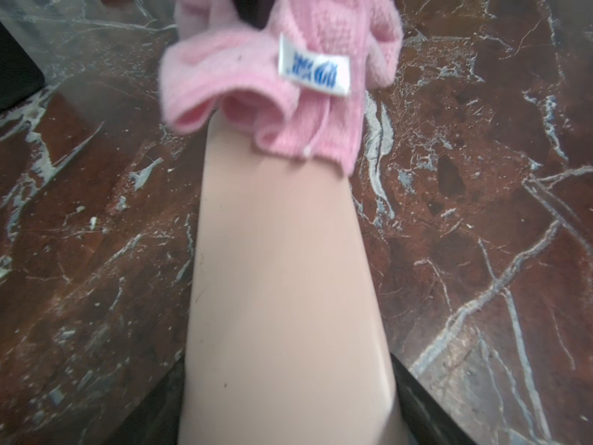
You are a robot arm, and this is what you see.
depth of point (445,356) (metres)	0.109
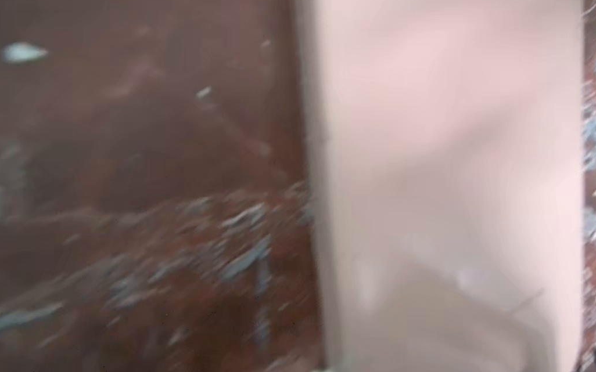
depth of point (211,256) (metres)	0.106
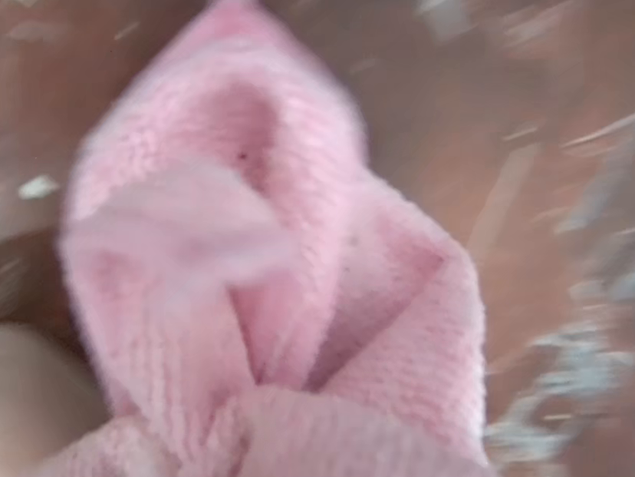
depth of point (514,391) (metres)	0.176
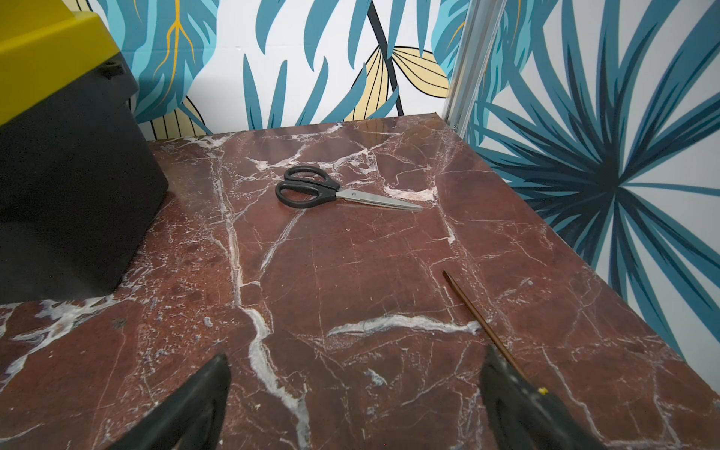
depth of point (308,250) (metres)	0.248
